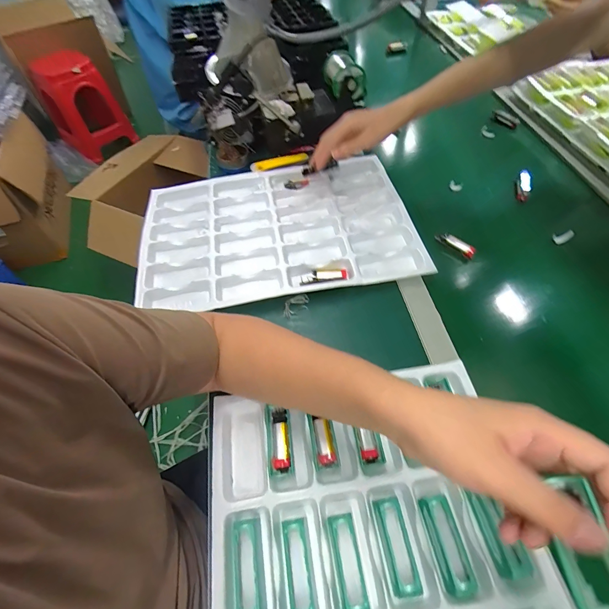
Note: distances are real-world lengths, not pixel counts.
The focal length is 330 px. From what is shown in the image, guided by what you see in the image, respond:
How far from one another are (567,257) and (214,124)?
0.995 meters

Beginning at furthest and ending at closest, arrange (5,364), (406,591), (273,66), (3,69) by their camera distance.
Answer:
(3,69) > (273,66) > (406,591) > (5,364)

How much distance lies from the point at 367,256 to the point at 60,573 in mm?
491

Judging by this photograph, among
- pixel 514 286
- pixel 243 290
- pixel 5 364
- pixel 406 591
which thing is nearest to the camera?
pixel 5 364

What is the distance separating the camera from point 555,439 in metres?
0.206

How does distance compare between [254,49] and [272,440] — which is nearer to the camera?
[272,440]

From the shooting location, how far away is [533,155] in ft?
2.724

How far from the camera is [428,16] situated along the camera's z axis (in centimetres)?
119.6

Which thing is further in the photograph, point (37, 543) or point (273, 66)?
point (273, 66)

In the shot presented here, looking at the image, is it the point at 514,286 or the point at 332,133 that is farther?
the point at 514,286

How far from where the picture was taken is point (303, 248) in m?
0.575

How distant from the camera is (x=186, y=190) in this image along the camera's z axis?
664 mm

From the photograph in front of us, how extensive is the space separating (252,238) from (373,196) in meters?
0.239

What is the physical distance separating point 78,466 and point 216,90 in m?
0.648

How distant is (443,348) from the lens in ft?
1.672

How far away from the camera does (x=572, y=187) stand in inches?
33.56

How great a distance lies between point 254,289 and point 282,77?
1.792 ft

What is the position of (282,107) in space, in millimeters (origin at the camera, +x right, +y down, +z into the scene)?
(-43, -385, 648)

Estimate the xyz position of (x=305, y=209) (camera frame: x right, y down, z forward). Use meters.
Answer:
(0.003, -0.177, 0.620)

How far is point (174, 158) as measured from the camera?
1.451 m

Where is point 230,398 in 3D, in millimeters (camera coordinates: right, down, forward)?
(-92, 116, 410)

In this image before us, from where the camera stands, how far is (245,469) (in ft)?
1.273

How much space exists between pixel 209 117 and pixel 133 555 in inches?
26.50
